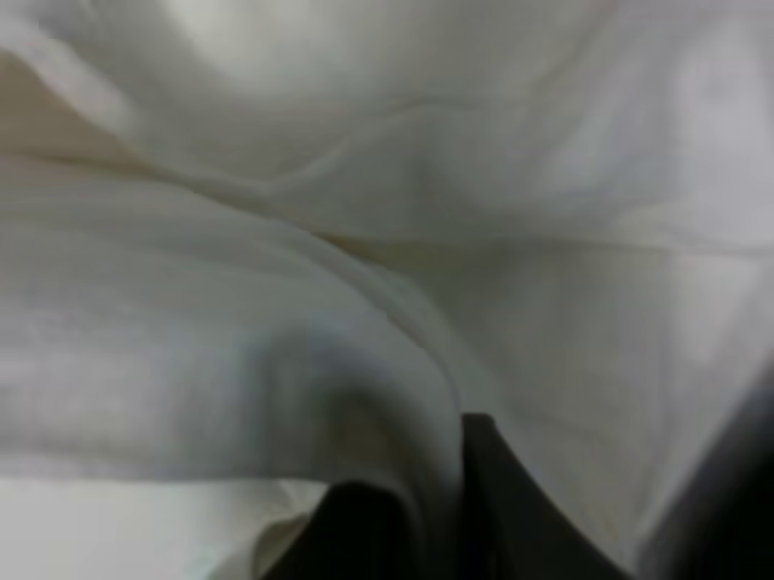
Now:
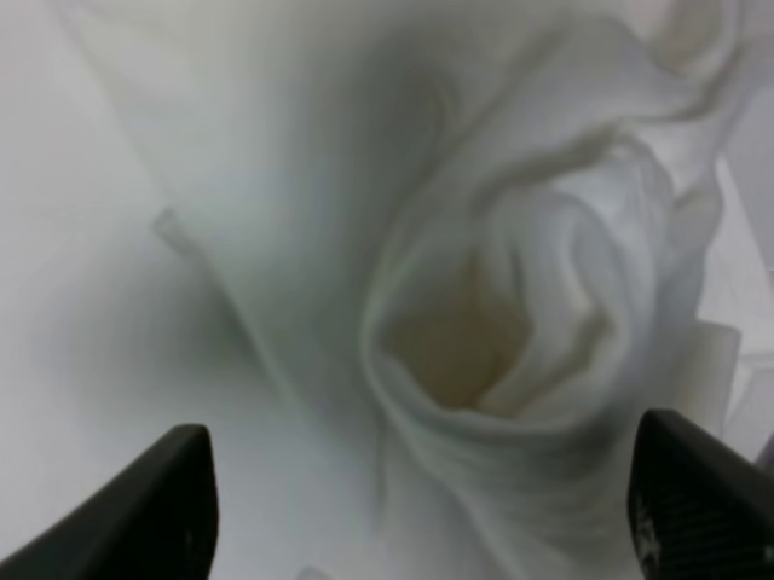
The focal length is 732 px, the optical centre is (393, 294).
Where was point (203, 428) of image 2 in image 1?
on the gripper
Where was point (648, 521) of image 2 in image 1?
on the gripper
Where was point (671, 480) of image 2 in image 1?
on the gripper
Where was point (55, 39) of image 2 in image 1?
out of view
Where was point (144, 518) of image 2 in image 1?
on the gripper
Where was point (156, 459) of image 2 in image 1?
on the gripper
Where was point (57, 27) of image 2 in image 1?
out of view
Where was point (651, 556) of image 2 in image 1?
on the gripper
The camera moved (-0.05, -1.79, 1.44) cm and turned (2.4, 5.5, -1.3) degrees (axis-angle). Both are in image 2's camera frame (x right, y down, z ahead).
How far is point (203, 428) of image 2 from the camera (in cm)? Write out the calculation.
Match in image 1: it moves with the camera, so can't triangulate
Depth: about 11.8 cm
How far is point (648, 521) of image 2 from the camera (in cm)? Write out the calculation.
Match in image 1: it moves with the camera, so can't triangulate
Depth: about 11.3 cm
